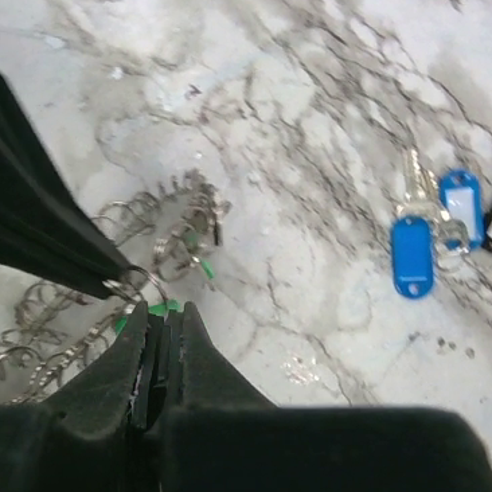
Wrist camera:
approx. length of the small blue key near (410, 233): 1.8 in.
